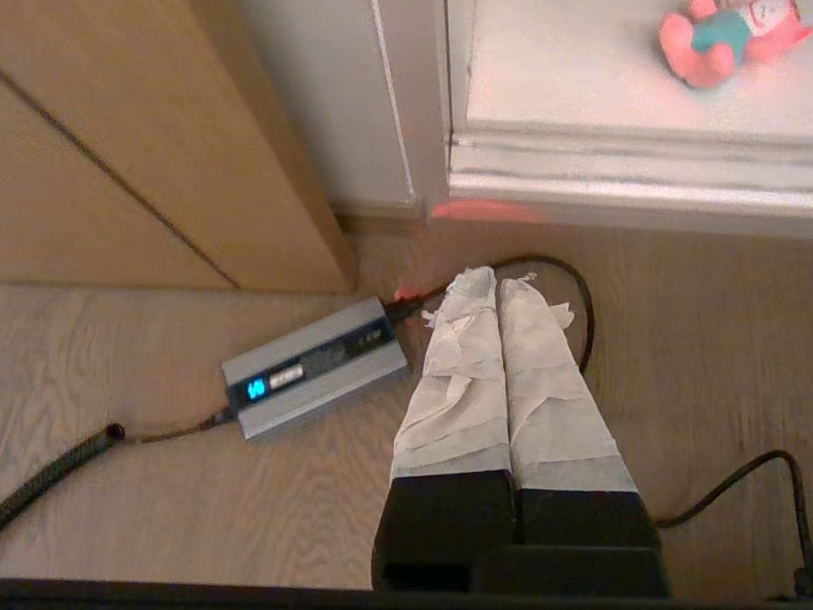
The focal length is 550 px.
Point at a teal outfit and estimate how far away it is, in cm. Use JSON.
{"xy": [721, 28], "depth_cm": 68.0}
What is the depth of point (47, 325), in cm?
75.8
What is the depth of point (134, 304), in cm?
75.8
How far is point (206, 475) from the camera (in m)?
0.69
